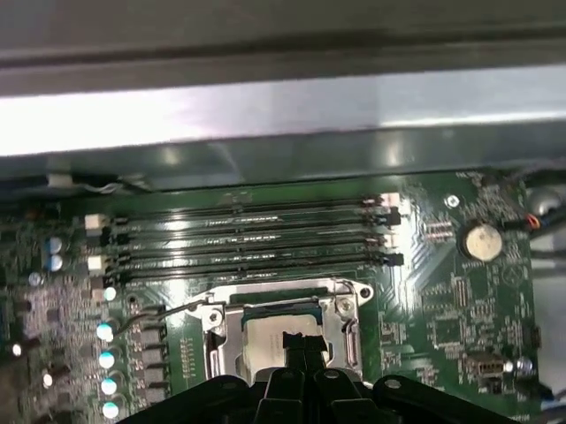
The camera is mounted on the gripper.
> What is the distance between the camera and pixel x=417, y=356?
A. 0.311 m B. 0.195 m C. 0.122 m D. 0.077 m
B
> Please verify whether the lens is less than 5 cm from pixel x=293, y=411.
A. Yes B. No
B
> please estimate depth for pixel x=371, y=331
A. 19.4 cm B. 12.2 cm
A
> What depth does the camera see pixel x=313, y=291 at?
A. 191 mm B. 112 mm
A
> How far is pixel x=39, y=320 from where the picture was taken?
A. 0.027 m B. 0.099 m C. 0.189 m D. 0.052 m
C
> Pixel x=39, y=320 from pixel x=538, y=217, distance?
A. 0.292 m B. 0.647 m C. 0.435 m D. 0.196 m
A
